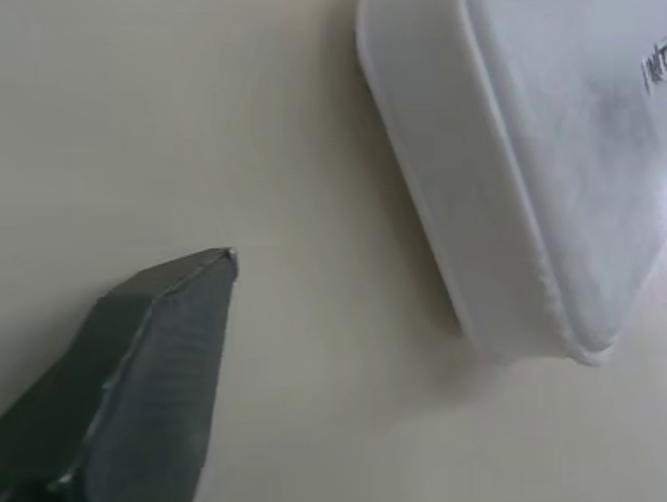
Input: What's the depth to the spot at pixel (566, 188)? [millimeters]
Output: approximately 114 millimeters
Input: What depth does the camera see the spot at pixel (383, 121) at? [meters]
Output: approximately 0.122 meters
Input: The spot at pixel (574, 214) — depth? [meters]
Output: approximately 0.114 meters
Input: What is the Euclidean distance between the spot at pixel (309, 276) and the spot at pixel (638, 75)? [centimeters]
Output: approximately 9.3 centimeters
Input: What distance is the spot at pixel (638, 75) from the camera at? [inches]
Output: approximately 5.9 inches
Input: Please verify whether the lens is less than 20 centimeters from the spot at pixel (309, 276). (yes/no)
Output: yes
